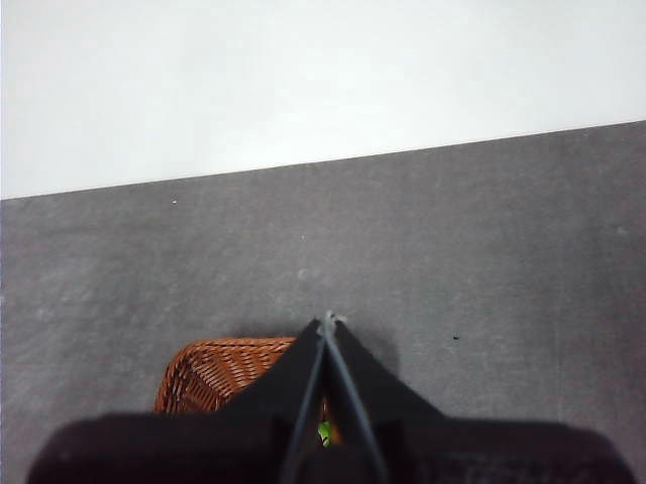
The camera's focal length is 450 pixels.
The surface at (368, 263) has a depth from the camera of 52.7 cm.
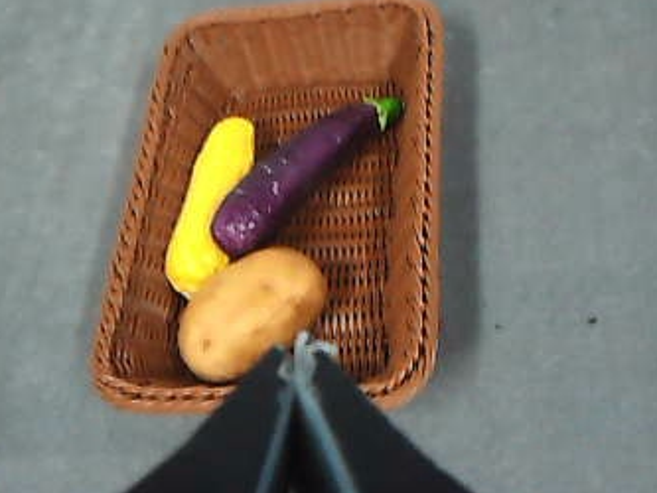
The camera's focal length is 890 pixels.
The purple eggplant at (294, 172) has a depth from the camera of 52.0 cm.
